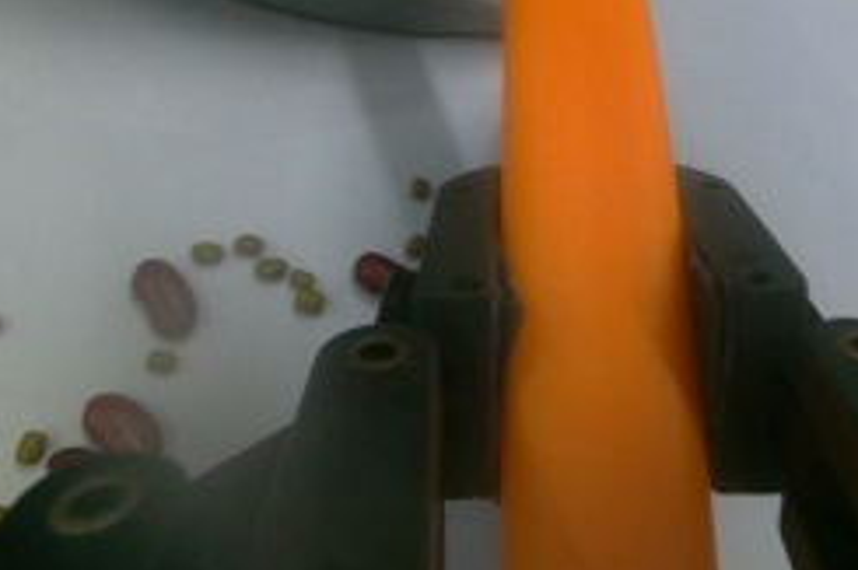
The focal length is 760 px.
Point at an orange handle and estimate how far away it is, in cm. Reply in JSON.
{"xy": [604, 484], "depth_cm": 7.4}
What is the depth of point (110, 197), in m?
0.149
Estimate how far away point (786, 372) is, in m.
0.074
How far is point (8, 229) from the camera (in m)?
0.141
